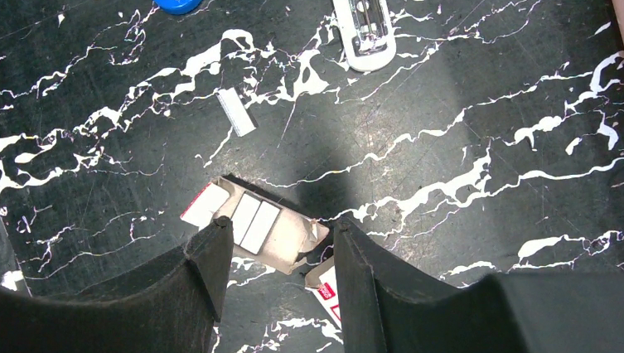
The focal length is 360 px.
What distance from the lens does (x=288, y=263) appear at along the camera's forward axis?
0.763 ft

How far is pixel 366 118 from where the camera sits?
0.743ft

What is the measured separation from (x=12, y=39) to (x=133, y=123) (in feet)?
0.344

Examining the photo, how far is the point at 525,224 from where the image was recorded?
8.79 inches

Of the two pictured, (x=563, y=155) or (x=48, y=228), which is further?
(x=48, y=228)

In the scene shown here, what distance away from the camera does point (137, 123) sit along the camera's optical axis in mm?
237

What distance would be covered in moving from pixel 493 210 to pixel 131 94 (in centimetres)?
24.5

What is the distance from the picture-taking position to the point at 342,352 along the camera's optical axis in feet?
0.775

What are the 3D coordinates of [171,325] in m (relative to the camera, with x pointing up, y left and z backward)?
(-0.032, 0.030, -0.075)

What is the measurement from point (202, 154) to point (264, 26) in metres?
0.091

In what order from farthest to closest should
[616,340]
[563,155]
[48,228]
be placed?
[48,228], [563,155], [616,340]

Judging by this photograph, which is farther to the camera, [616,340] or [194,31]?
[194,31]

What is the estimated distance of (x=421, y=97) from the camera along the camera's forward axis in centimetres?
22.3

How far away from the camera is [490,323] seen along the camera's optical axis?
0.035 meters

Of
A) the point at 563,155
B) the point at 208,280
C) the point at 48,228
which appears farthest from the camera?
the point at 48,228

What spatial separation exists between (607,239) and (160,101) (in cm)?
29.3

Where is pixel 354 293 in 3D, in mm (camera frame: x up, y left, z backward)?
(-30, -11, -92)

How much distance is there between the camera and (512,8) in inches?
8.54

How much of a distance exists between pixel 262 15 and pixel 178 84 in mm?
70

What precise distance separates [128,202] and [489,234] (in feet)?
0.777

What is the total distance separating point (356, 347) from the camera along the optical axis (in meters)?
0.088

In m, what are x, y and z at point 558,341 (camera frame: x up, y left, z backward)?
(-0.014, -0.021, -0.031)

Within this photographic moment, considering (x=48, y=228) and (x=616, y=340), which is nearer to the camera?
(x=616, y=340)
